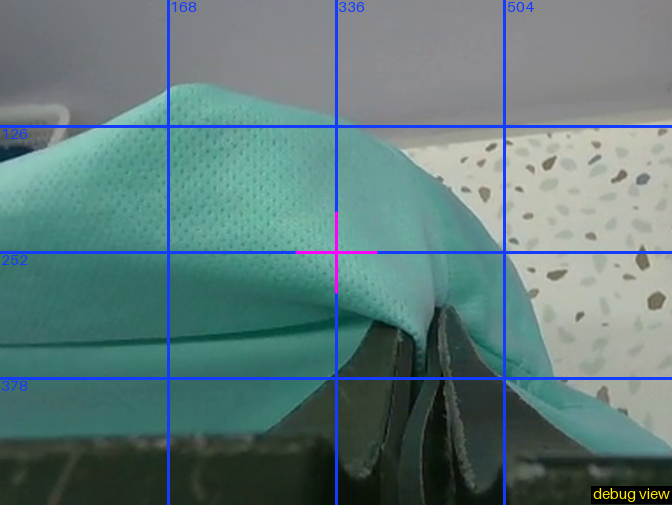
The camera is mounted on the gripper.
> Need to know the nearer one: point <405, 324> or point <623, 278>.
point <405, 324>
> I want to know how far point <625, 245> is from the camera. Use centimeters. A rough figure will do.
61 centimeters
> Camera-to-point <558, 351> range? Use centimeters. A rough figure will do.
58 centimeters
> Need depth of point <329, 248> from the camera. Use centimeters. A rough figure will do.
13 centimeters
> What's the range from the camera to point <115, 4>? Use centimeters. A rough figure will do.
72 centimeters
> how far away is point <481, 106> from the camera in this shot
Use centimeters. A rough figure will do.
75 centimeters
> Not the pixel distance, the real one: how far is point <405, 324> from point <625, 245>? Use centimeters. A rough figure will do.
55 centimeters
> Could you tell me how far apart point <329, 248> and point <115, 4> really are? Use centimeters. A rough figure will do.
68 centimeters
